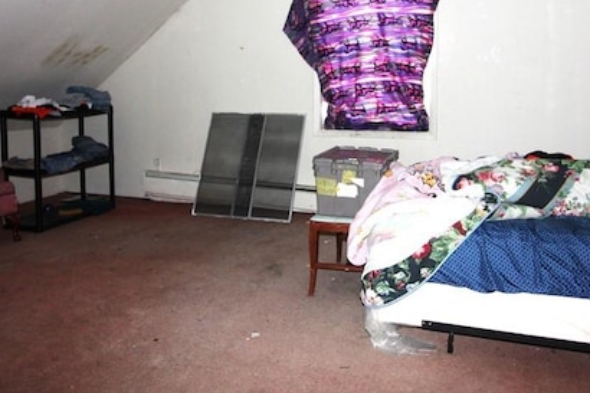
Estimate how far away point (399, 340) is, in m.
2.436
